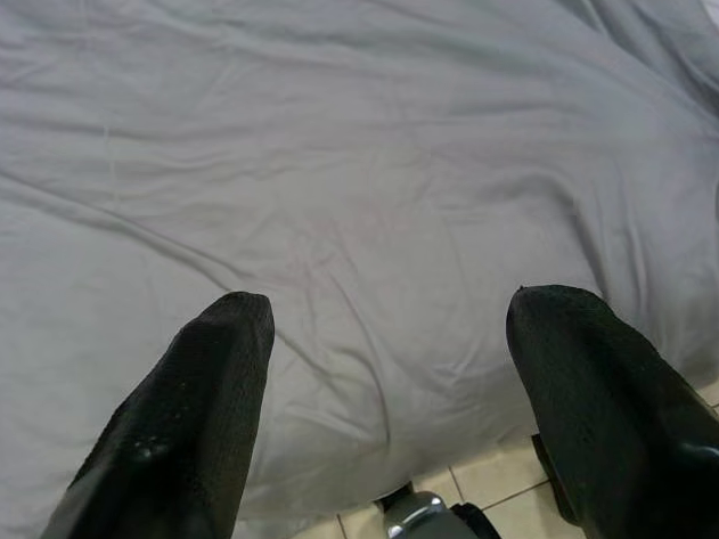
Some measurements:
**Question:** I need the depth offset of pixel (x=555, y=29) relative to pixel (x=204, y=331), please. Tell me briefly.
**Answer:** Pixel (x=555, y=29) is 28.2 cm farther back.

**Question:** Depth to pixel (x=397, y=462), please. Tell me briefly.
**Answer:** Roughly 34.2 cm.

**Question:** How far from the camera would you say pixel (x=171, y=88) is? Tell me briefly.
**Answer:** Estimated at 33.9 cm.

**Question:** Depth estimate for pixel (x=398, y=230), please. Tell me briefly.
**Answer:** About 31.5 cm from the camera.

